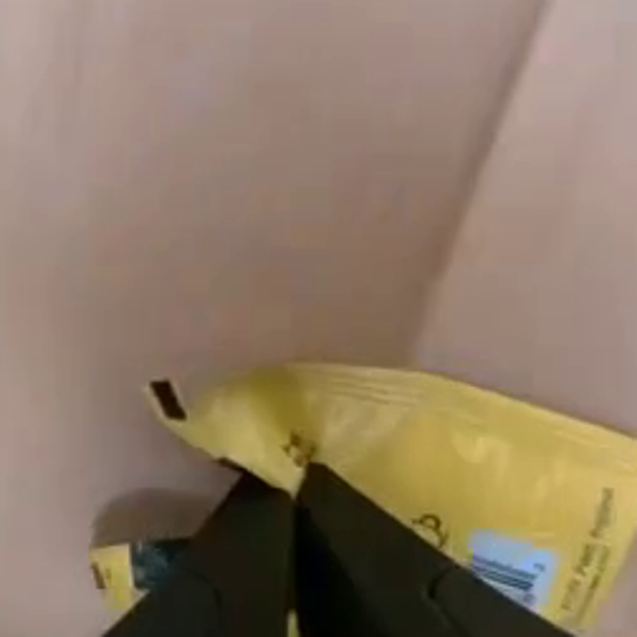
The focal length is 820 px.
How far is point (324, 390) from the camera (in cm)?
10.5
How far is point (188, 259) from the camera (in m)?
0.10
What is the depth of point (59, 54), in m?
0.09
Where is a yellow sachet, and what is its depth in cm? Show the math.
Pixel: (516, 484)
Opposite edges: (265, 369), (631, 548)
Span in pixels = √((631 − 265)² + (548 − 369)²) = 407 px
Physical span ≈ 5.7 cm
Distance = focal length × physical span ÷ span in pixels = 820 × 5.7 ÷ 407 = 11.5 cm
